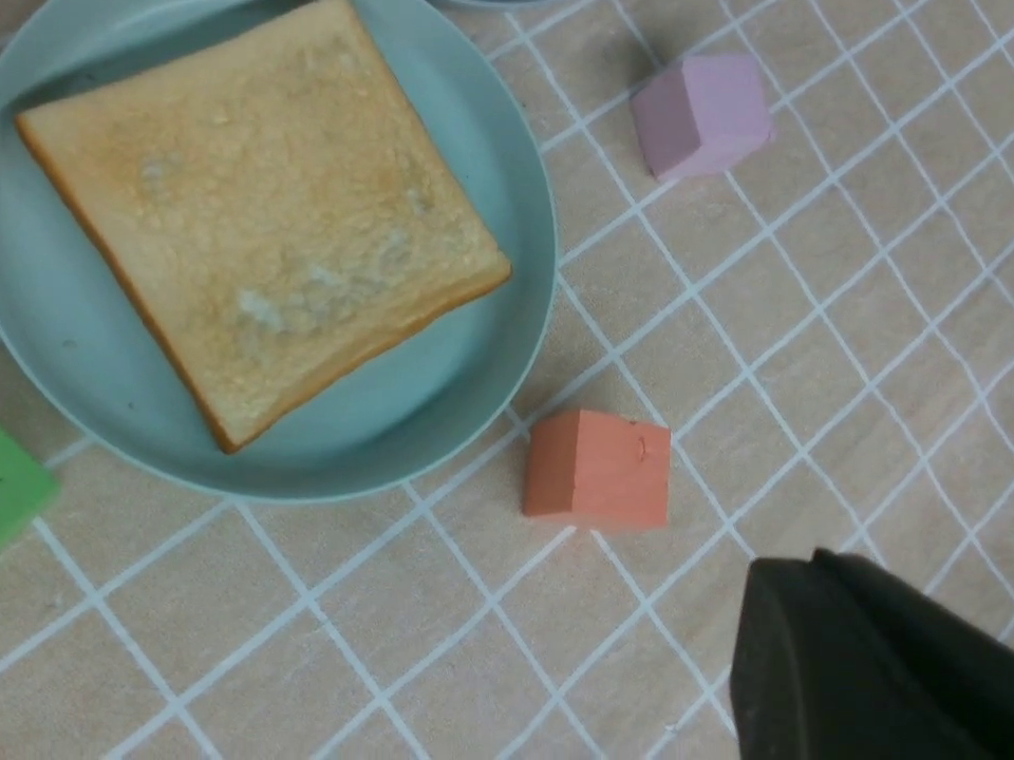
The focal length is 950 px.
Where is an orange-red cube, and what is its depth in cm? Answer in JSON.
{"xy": [598, 469], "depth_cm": 31.0}
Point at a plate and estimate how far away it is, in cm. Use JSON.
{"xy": [73, 347], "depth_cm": 28.9}
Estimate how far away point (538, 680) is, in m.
0.323
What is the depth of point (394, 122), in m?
0.324
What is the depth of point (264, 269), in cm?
29.7
